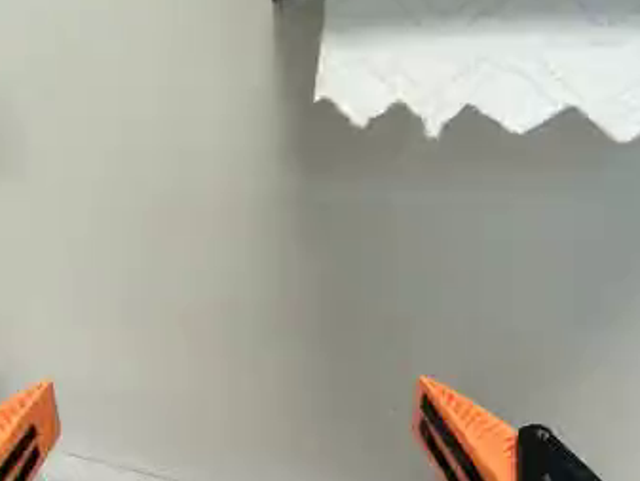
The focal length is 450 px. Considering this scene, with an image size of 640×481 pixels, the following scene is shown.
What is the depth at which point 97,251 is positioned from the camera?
372mm

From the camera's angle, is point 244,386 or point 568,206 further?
point 244,386

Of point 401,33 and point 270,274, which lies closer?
point 401,33

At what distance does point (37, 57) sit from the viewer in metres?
0.340

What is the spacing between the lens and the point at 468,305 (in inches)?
13.88

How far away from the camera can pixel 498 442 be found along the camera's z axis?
5.56 inches

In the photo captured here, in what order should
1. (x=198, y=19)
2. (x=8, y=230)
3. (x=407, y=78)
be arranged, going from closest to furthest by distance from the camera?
1. (x=407, y=78)
2. (x=198, y=19)
3. (x=8, y=230)

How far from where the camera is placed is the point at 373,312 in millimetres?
361

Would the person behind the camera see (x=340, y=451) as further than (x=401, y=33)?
Yes

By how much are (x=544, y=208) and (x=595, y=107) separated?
0.210m

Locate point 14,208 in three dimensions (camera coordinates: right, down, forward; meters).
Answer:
(-0.274, -0.031, 0.371)

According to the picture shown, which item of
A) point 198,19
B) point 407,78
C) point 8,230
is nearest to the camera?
point 407,78

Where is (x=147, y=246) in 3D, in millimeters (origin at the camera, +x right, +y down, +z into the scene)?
(-146, 4, 367)

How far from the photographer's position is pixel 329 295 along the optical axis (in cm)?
36.1

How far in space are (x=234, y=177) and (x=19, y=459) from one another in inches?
9.87

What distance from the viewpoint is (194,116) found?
340 mm

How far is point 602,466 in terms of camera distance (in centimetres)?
37.1

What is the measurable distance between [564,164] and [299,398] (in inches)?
10.02

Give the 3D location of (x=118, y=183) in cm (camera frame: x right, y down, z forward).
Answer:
(-16.6, -4.8, 35.7)

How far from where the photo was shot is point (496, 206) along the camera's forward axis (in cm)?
33.6

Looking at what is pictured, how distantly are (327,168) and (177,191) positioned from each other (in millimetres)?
118

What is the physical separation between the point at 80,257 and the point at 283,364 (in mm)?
203

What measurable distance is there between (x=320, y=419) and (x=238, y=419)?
7.4 centimetres
